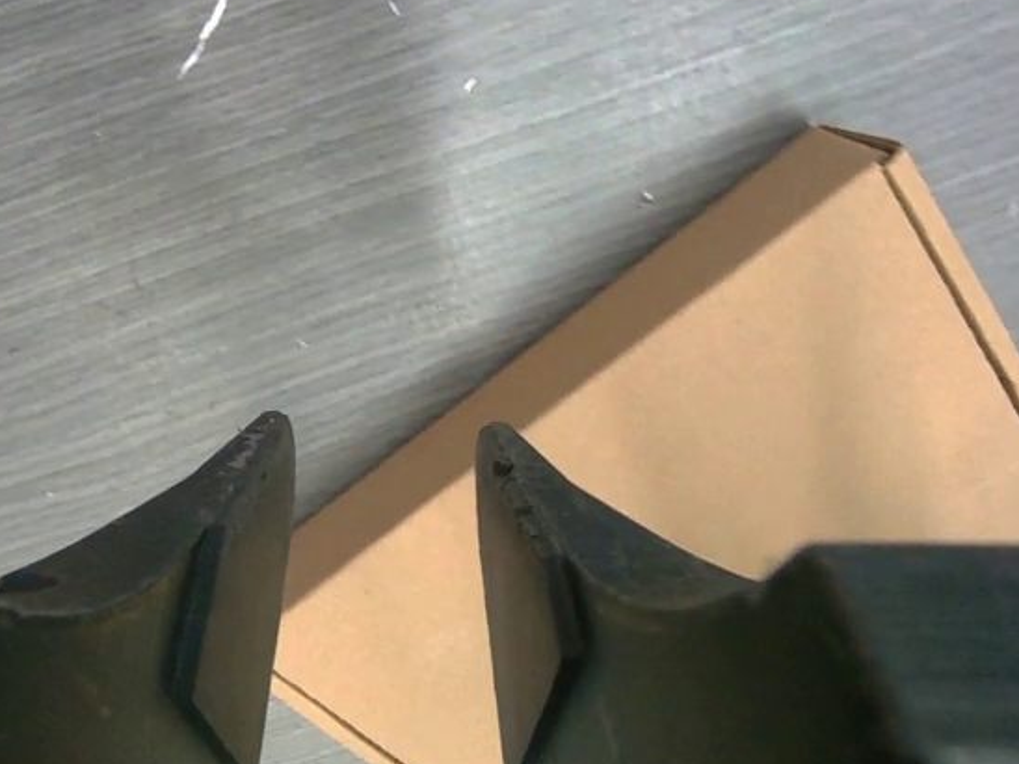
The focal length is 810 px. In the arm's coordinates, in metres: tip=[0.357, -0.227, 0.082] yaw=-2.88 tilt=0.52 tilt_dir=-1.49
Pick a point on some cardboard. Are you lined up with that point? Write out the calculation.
Cardboard: pixel (780, 396)
Where the gripper would land: (358, 313)
Gap right in the image ≈ 0.101 m
Gap up in the image ≈ -0.014 m
Image right, in the arm's axes = (cos(yaw), sin(yaw)) = (cos(-2.88), sin(-2.88)) = (-0.966, -0.259)
Image up, in the arm's axes = (-sin(yaw), cos(yaw)) = (0.259, -0.966)
Move = gap right · image right + gap up · image up = 0.101 · (-0.966, -0.259) + (-0.014) · (0.259, -0.966) = (-0.101, -0.013) m
Target = tip + move = (0.357, -0.227) + (-0.101, -0.013) = (0.256, -0.240) m
Length of the move = √((-0.101)² + (-0.013)²) = 0.102 m
Lined up (within 0.02 m)? 0.102 ≥ 0.02, so no
